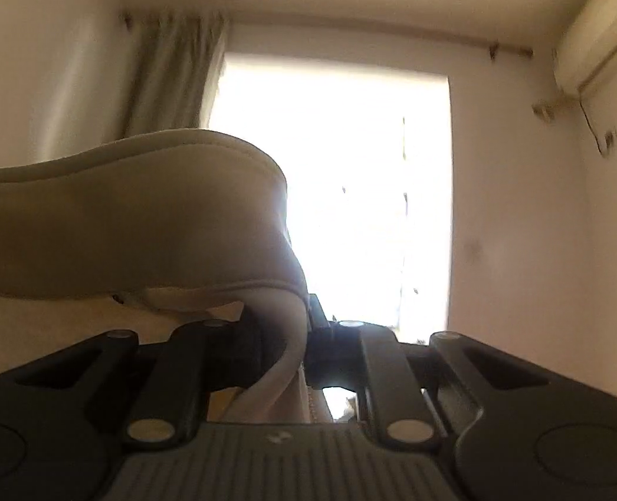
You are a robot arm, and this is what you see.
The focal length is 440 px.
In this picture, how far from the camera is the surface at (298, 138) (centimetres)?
255 centimeters

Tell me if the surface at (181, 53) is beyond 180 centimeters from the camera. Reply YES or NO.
YES

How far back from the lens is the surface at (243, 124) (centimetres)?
256 centimeters

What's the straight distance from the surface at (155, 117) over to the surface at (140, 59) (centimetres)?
49 centimeters

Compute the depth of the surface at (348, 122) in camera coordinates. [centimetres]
253 centimeters

